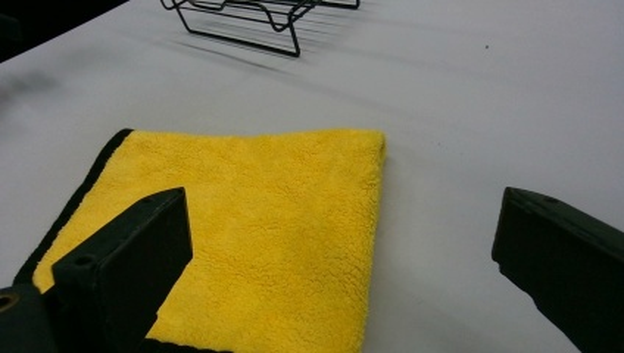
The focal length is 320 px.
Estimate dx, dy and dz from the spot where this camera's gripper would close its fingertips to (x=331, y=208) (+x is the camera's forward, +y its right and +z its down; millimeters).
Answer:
(61, 2, 11)

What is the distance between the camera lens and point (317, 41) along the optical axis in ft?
1.074

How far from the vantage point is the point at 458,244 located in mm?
157

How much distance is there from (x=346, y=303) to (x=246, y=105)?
7.62 inches

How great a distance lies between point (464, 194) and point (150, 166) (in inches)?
7.95

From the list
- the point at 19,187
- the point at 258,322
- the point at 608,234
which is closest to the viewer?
the point at 608,234

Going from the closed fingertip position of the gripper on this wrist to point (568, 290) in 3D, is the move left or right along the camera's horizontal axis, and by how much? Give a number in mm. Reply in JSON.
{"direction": "right", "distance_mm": 46}

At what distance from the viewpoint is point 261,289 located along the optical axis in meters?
0.151

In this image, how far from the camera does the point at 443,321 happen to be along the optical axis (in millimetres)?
136

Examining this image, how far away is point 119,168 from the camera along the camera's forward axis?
226 millimetres

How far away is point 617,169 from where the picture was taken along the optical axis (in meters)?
0.166

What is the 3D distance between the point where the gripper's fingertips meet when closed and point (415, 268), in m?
0.070

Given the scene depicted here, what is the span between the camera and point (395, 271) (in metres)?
0.155

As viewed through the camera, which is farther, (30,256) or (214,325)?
(30,256)

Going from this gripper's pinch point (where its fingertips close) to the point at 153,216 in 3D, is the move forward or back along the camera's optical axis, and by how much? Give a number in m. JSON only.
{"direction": "back", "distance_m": 0.037}

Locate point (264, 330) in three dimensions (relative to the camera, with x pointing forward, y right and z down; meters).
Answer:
(0.139, -0.021, 0.067)

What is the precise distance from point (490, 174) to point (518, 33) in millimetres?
164

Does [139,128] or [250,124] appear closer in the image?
[250,124]

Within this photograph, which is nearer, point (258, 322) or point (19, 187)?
point (258, 322)

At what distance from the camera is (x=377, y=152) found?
0.647 feet

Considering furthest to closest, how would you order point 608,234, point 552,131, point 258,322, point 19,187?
point 19,187 > point 552,131 > point 258,322 > point 608,234

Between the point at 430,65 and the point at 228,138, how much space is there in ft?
0.565

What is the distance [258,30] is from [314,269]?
32.0 centimetres

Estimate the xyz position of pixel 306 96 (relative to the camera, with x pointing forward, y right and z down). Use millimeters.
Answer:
(268, -4, -67)

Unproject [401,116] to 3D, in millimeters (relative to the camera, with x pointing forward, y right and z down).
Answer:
(227, 64, -42)

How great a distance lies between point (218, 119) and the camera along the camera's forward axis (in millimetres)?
271

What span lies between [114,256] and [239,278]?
10.2cm
